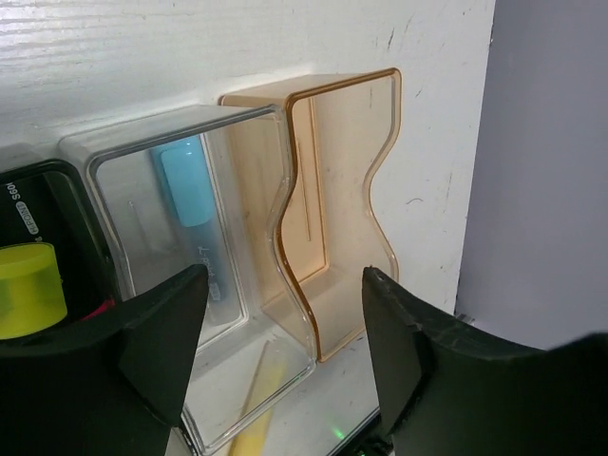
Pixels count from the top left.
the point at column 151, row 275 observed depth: 21 centimeters
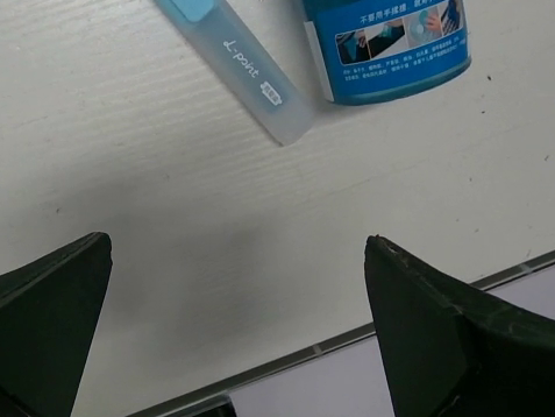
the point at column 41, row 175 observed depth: 21 centimeters
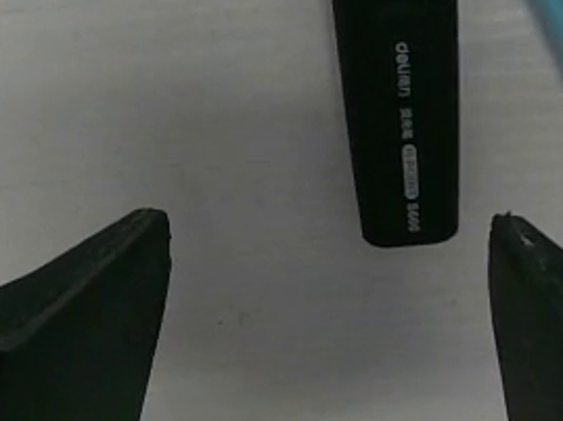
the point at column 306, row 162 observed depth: 20 centimeters
